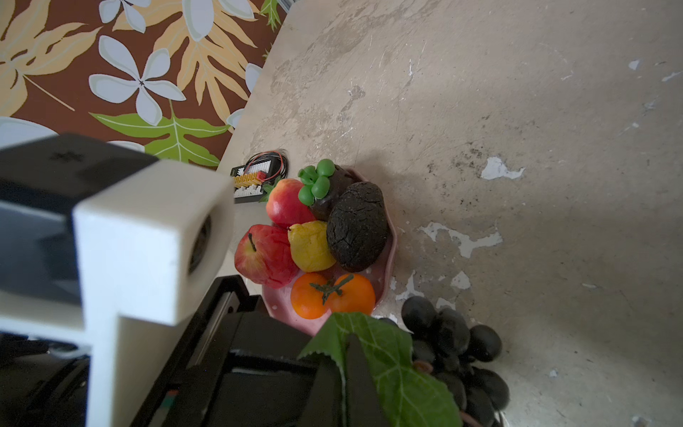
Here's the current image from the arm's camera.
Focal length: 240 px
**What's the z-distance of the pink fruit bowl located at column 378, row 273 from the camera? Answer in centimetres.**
24.0 centimetres.

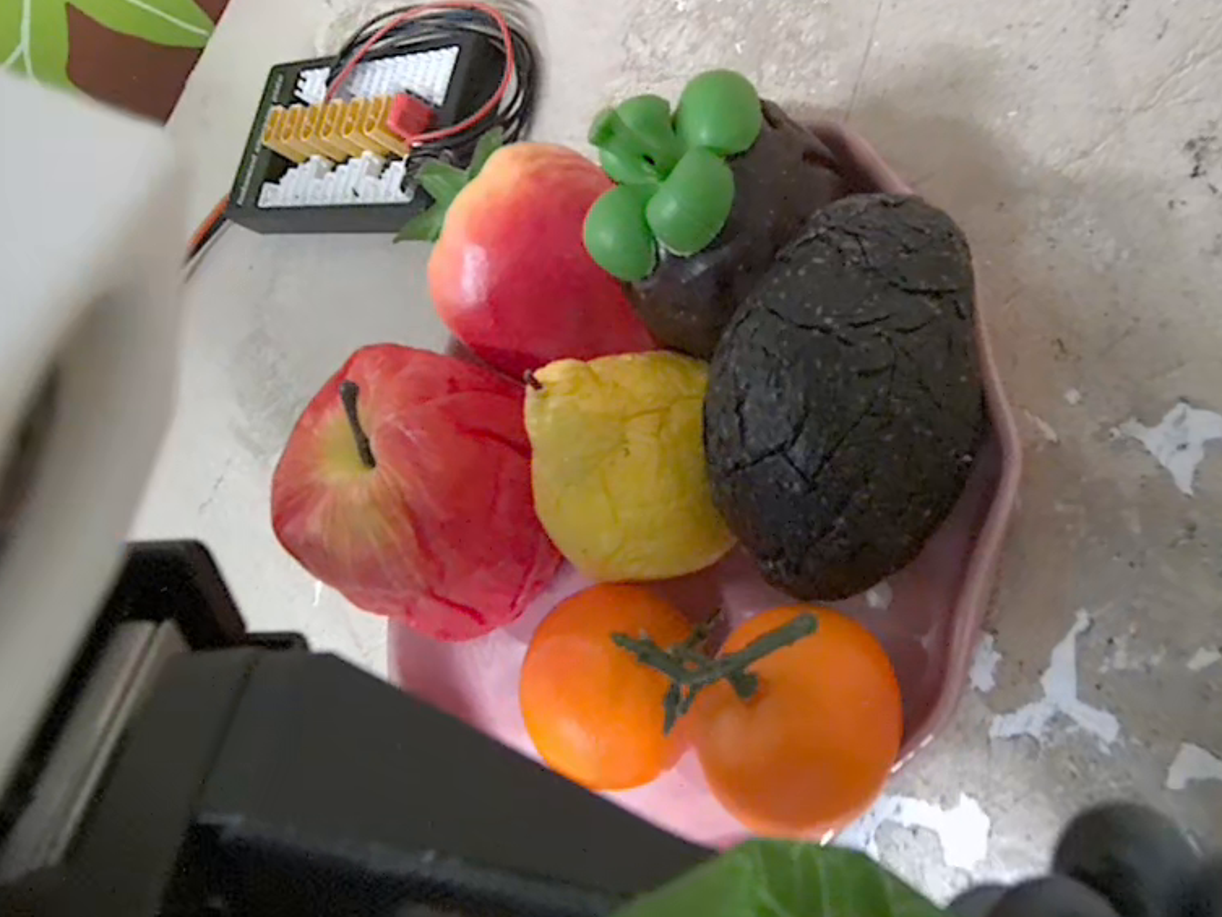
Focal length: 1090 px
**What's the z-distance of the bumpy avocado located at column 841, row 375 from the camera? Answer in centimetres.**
20.8 centimetres.

